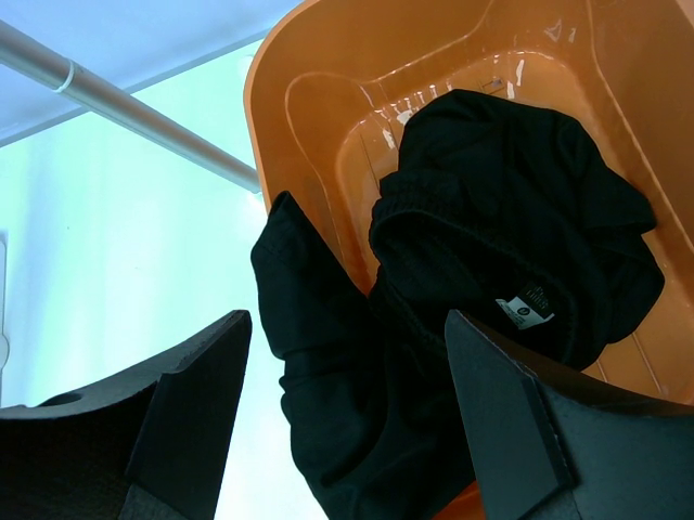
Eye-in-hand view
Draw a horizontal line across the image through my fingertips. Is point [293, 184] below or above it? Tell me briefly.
In the image, point [293, 184] is above the fingertips.

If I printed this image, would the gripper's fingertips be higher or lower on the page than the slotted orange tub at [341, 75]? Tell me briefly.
In the image, the gripper's fingertips appear lower than the slotted orange tub at [341, 75].

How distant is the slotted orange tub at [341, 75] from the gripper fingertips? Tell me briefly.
It's 311 mm.

